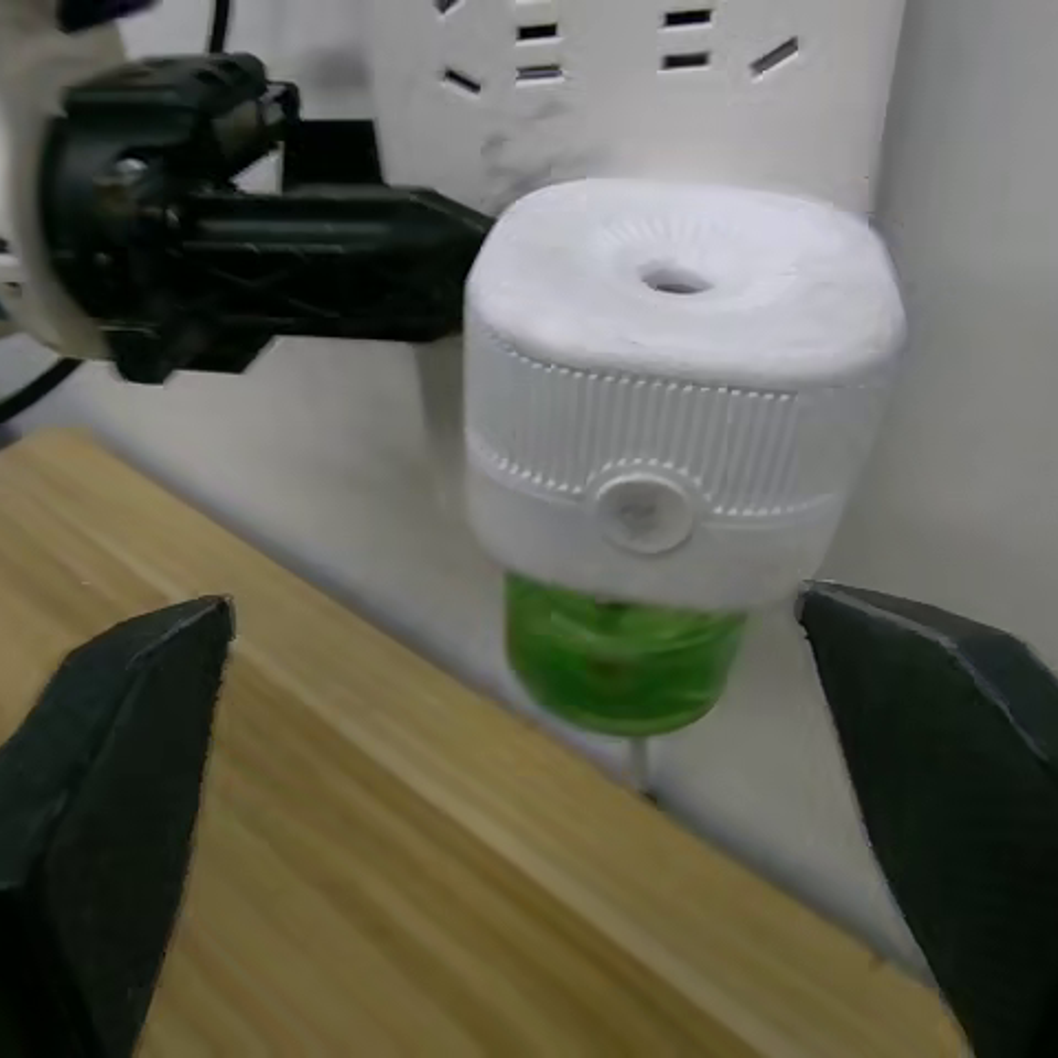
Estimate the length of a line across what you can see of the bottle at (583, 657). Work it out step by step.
True span ≈ 3.7 cm
Opposite edges: (506, 644), (723, 683)
Span in pixels = √((723 − 506)² + (683 − 644)²) = 220 px
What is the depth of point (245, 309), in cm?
16.8
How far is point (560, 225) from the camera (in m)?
0.13
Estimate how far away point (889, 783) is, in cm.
8.5
